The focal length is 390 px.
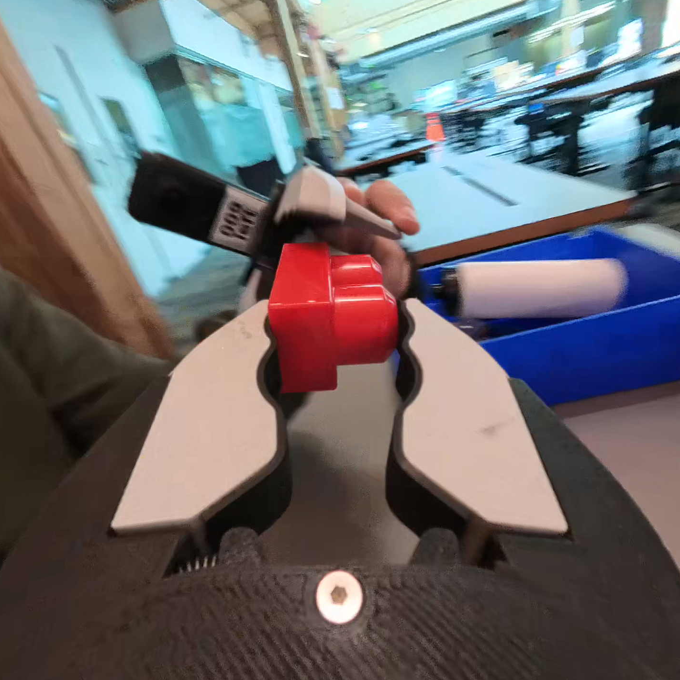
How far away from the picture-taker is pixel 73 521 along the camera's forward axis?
63 mm

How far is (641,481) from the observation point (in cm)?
30.7

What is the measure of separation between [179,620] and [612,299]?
54.2 centimetres

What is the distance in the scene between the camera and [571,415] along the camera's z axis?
381 millimetres

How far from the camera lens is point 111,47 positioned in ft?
13.933

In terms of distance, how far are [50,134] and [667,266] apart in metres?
1.056

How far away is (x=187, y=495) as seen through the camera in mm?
67

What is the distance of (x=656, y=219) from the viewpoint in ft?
7.968

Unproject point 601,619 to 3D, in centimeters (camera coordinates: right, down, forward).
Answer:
(3.5, 3.7, 5.3)

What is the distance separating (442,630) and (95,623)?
0.043 m

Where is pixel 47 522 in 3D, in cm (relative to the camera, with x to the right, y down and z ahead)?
(-4.7, 2.9, 6.3)

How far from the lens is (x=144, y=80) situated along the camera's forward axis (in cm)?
475.5

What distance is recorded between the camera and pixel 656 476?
30.7cm

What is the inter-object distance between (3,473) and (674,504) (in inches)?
20.68

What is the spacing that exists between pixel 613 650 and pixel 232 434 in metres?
0.065

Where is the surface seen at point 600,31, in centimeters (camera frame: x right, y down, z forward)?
(325.1, -386.3, 468.3)

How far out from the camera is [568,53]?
481.9 cm

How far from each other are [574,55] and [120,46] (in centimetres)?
550.9
